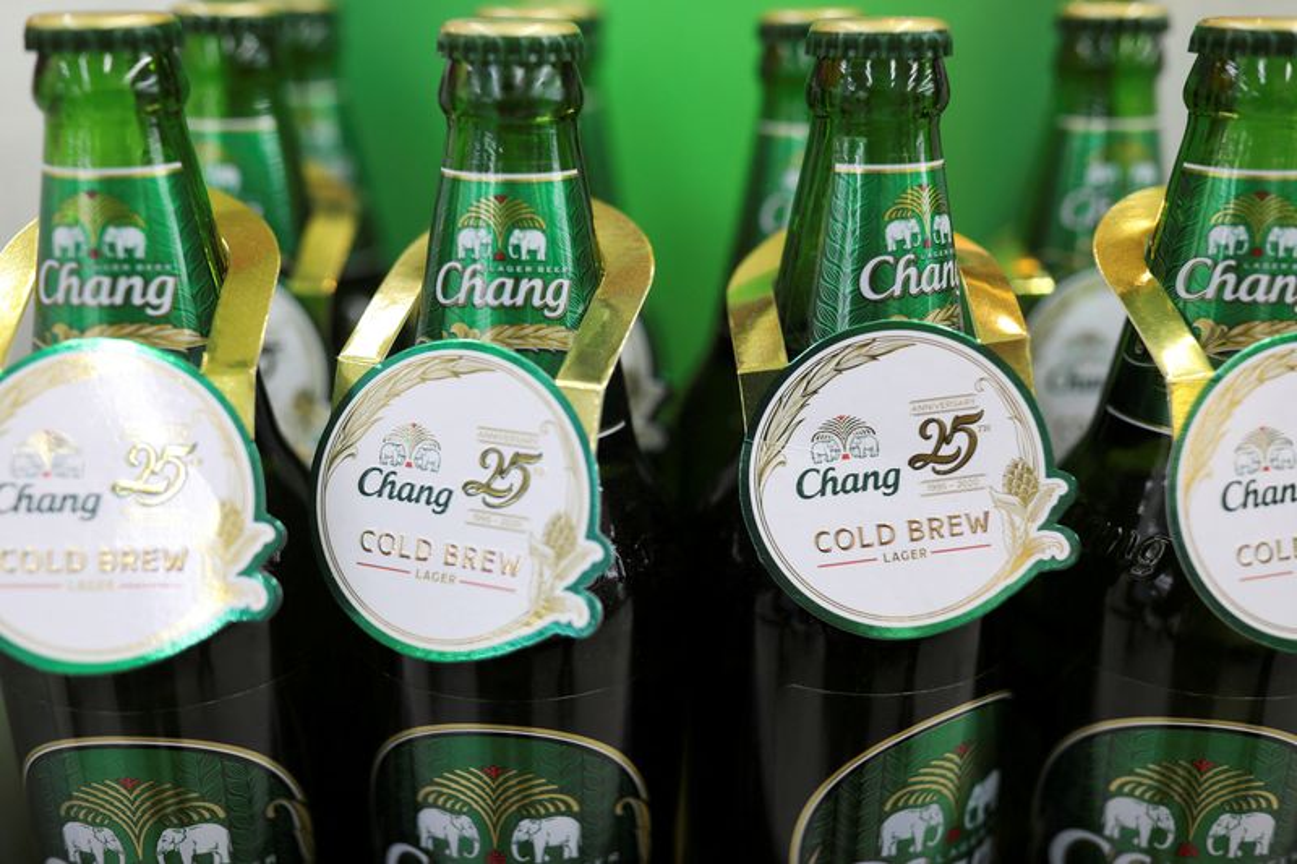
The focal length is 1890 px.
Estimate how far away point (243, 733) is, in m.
0.415
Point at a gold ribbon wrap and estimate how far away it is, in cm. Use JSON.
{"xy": [587, 337], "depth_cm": 40.7}
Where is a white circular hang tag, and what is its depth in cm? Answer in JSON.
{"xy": [903, 483], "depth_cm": 40.4}
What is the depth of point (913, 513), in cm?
40.4
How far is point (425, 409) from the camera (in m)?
0.401
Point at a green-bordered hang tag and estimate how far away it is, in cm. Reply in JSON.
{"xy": [472, 472], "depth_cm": 39.7}
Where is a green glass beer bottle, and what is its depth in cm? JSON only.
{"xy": [787, 654], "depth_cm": 42.3}
